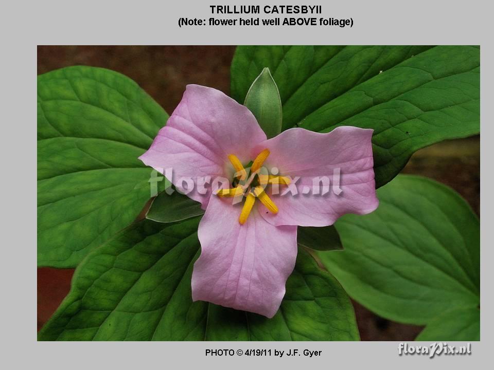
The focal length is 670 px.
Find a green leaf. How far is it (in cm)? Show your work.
Position in the image: (167, 307)
Endpoints: (72, 287), (352, 310)
Span in the image = √((352 - 72)² + (310 - 287)²) = 281 px
Real span ≈ 9.8 cm
Distance from the camera = focal length × real span / span in the image = 670 × 9.8 / 281 = 23.4 cm
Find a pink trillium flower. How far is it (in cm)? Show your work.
Position in the image: (246, 220)
Endpoints: (211, 89), (279, 304)
Span in the image = √((279 - 211)² + (304 - 89)²) = 225 px
Real span ≈ 7.1 cm
Distance from the camera = focal length × real span / span in the image = 670 × 7.1 / 225 = 21.1 cm
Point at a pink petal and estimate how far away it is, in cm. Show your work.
Position in the image: (204, 138)
Endpoints: (157, 170), (246, 108)
Span in the image = √((246 - 157)² + (170 - 108)²) = 108 px
Real span ≈ 3.3 cm
Distance from the camera = focal length × real span / span in the image = 670 × 3.3 / 108 = 20.5 cm
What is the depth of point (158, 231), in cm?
23.9
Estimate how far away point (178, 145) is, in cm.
20.4
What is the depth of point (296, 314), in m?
0.23
